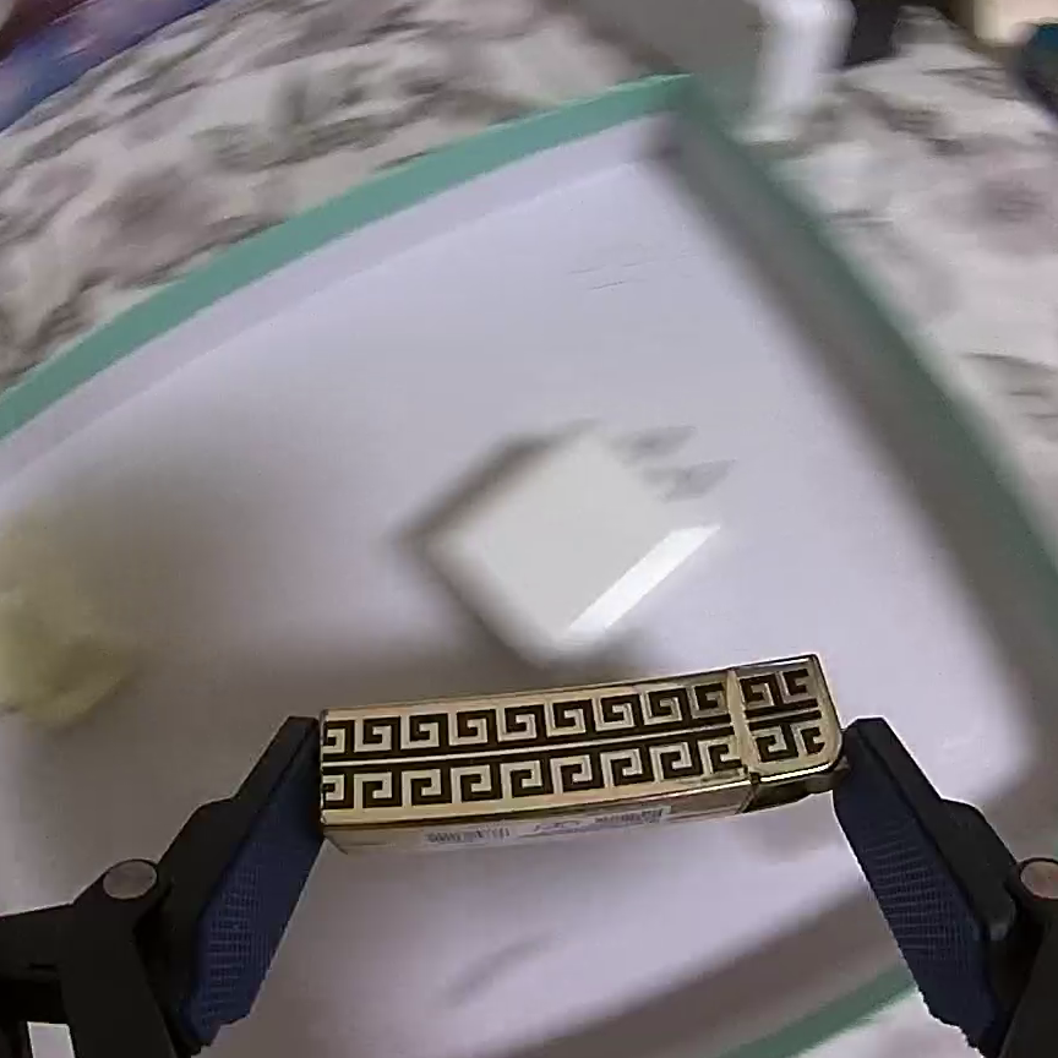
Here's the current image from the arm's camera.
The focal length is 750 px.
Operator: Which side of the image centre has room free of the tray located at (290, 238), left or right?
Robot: right
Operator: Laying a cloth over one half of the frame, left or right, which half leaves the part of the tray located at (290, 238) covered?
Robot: left
